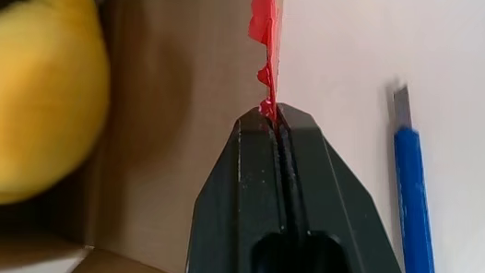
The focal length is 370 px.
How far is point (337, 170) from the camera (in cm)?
6.8
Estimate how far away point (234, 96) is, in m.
0.174
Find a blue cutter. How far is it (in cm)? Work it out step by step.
Position in the image: (416, 212)
Edge pixels: (398, 199), (426, 196)
Span in pixels = √((426 − 398)² + (199 − 196)²) = 28 px
Actual span ≈ 1.5 cm
Depth = focal length × actual span / span in pixels = 370 × 1.5 / 28 = 19.8 cm
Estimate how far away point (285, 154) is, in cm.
7.1
